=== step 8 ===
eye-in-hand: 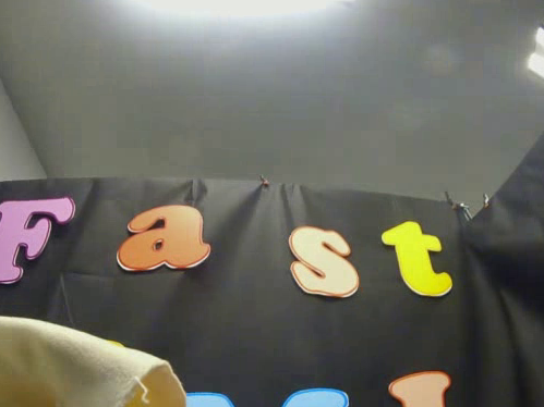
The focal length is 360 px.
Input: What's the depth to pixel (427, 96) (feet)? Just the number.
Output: 7.1
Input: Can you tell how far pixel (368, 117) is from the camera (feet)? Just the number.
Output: 7.7
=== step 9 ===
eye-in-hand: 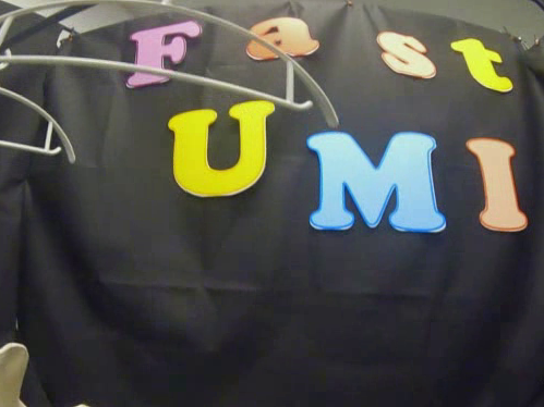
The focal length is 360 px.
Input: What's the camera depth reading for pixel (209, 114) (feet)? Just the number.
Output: 3.1
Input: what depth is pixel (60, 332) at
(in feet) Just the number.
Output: 2.6
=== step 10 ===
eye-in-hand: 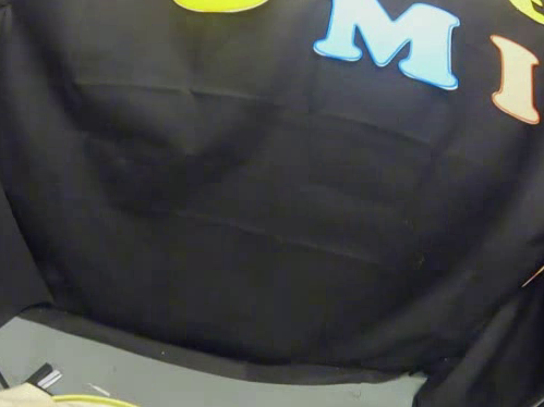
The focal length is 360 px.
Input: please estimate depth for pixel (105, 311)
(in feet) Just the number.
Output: 3.0
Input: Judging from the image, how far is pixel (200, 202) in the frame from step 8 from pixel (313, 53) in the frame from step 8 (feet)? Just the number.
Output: 5.1
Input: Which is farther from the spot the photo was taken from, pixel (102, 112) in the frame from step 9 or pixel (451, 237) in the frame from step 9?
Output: pixel (102, 112) in the frame from step 9
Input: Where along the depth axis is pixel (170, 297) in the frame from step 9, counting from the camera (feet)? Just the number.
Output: 2.7
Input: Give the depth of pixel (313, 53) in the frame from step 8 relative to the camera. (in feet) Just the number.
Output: 6.5
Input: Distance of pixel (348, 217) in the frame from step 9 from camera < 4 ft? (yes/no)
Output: Yes
